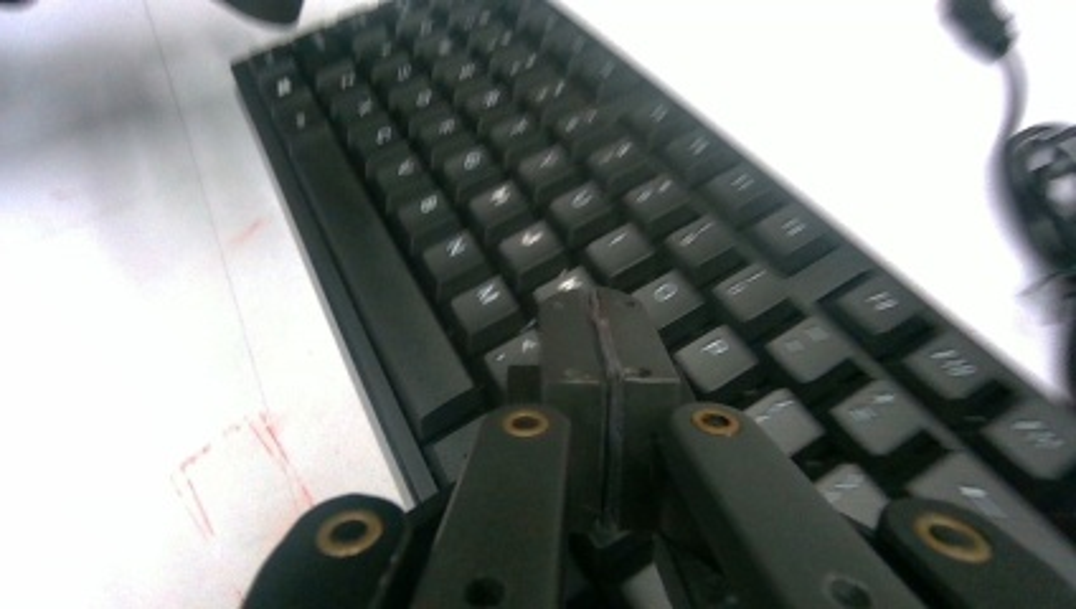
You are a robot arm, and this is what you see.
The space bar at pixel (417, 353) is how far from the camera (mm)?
135 mm
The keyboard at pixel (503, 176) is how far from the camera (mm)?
166 mm
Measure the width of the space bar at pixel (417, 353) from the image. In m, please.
0.017 m
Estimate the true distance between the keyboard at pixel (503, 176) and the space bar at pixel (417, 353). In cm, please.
6.2 cm
